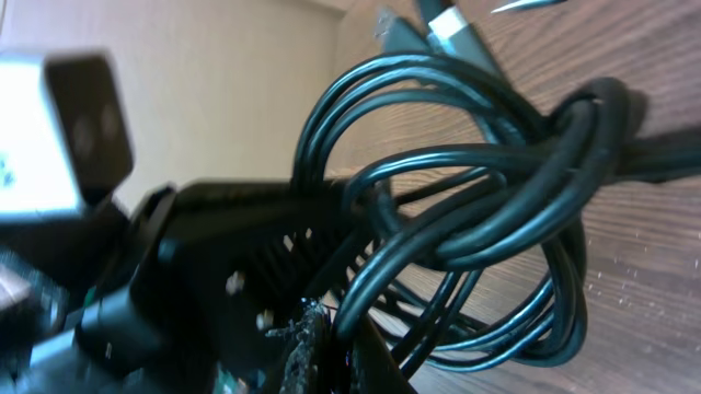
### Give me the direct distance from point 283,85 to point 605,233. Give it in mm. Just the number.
769

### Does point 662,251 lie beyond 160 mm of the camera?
yes

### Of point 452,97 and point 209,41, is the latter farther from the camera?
yes

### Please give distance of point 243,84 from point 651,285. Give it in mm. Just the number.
826

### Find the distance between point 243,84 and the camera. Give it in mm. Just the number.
843

